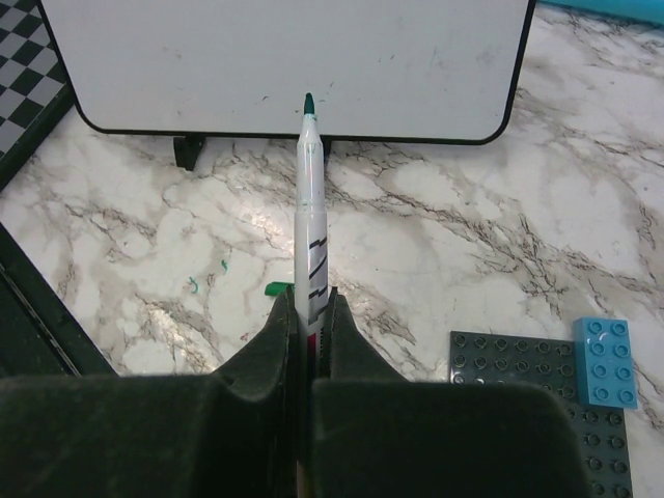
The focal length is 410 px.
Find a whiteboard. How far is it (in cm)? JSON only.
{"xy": [392, 70], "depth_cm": 33.8}
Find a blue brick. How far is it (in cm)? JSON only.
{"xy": [605, 367], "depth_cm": 29.3}
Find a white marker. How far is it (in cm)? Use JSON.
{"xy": [309, 215], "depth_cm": 12.0}
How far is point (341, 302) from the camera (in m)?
0.132
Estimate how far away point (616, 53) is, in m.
0.418
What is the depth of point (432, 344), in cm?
34.9
